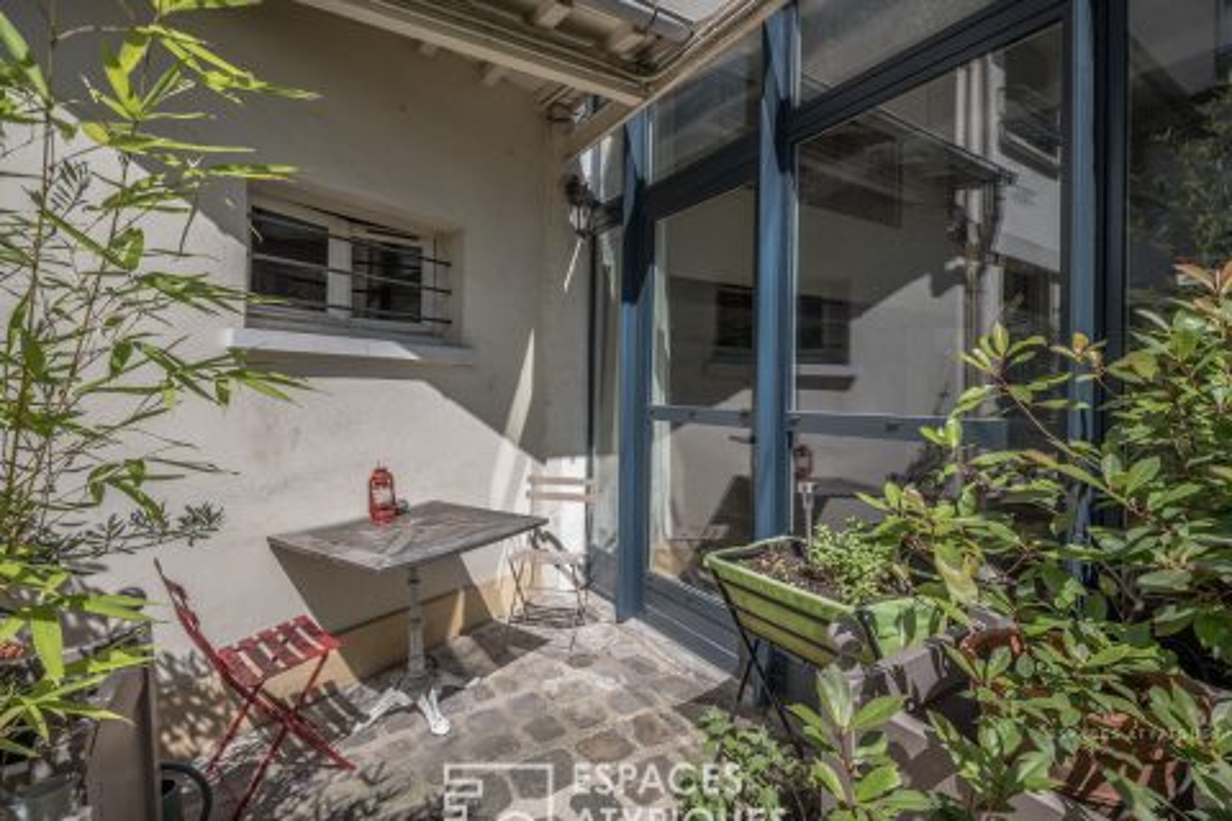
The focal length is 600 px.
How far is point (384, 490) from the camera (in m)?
3.47
